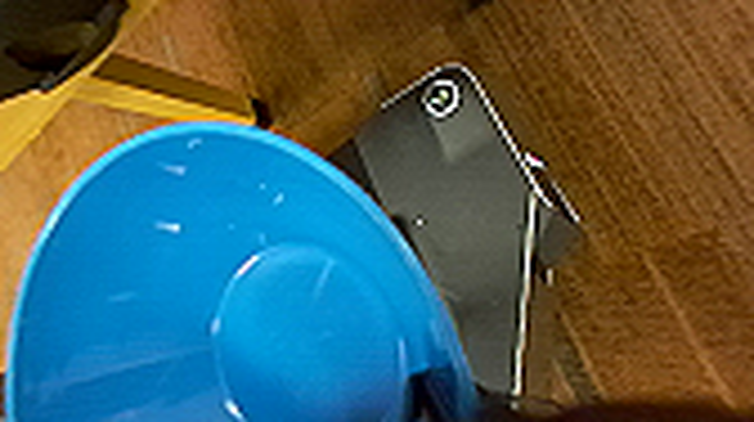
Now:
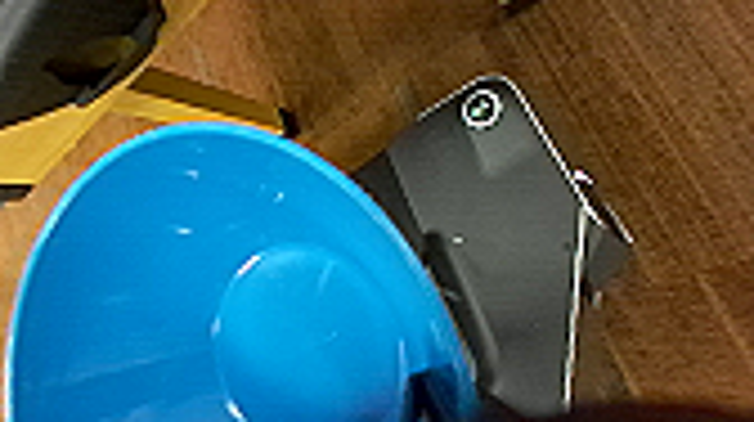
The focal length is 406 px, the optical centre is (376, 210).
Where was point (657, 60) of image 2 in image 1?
[607, 52]
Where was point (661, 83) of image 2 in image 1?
[611, 73]
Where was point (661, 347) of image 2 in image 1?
[611, 323]
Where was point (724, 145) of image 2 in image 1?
[667, 133]
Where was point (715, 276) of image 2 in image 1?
[659, 254]
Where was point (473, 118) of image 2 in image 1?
[433, 107]
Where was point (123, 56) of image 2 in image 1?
[85, 42]
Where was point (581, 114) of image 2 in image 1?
[539, 104]
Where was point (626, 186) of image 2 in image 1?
[579, 172]
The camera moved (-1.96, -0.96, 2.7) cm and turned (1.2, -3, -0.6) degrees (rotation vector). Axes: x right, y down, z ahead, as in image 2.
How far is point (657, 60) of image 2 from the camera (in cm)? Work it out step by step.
Match in image 1: (607, 52)
Lens distortion: small
With the camera's turn undone = (607, 52) rotated by (-1.2, 3, 0.6) degrees = (636, 59)
Shift in x = 636 − 657 = -21 px
Pixels from centre = 636 − 376 = 260 px
Depth = (focal length × move right − pixels from centre × move ahead) / shift = (406 × (-1.96) − 260 × 2.7) / (-21) = (-795.76 − 702) / (-21) = -1497.76 / (-21) = 71.3 cm
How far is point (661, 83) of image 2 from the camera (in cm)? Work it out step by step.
Match in image 1: (611, 73)
Lens distortion: small
With the camera's turn undone = (611, 73) rotated by (-1.2, 3, 0.6) degrees = (640, 81)
Shift in x = 640 − 661 = -21 px
Pixels from centre = 640 − 376 = 264 px
Depth = (focal length × move right − pixels from centre × move ahead) / shift = (406 × (-1.96) − 264 × 2.7) / (-21) = (-795.76 − 712.8) / (-21) = -1508.56 / (-21) = 71.8 cm
